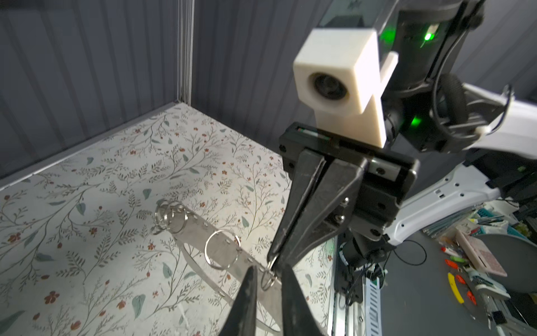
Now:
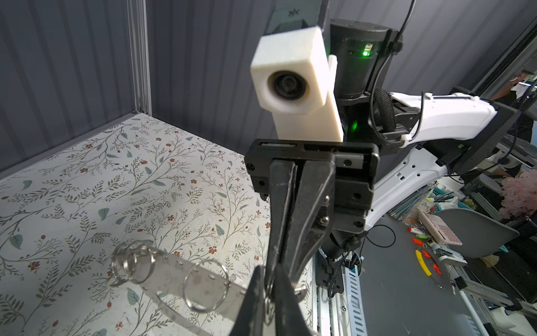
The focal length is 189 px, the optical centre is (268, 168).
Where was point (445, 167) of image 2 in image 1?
[497, 190]
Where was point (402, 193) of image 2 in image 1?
[439, 212]
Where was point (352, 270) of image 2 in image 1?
[374, 282]
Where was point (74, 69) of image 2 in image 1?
[130, 60]
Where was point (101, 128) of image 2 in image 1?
[148, 115]
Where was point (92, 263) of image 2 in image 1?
[136, 236]
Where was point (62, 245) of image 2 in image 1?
[114, 216]
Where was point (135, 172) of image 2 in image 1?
[174, 158]
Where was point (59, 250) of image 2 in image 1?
[112, 221]
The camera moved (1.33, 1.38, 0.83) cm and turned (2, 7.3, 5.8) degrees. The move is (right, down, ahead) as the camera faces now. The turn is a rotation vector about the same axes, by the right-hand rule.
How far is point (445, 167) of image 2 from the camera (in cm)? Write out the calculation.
Match in image 1: (497, 190)
Lens distortion: small
Corrected for the turn = (497, 190) rotated by (-2, -7.3, -5.8) degrees = (447, 174)
Parallax in y = 174 - 167 = 7 px, too small to triangulate
Depth ≈ 35.6 cm
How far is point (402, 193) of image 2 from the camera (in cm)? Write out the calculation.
Match in image 1: (439, 212)
Lens distortion: small
Corrected for the turn = (439, 212) rotated by (-2, -7.3, -5.8) degrees = (404, 199)
Parallax in y = 199 - 193 = 6 px, too small to triangulate
Depth ≈ 39.5 cm
